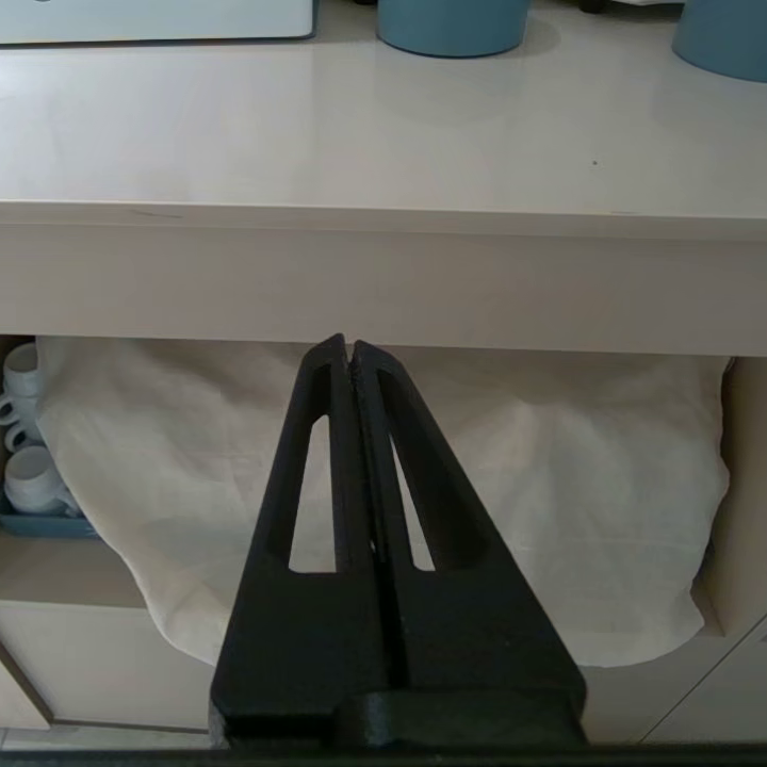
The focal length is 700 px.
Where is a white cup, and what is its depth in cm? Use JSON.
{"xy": [35, 488], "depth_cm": 77.1}
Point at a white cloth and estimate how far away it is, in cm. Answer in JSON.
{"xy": [580, 429], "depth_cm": 65.4}
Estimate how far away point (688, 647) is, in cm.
72.6
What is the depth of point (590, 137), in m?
0.43
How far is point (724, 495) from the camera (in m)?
0.71
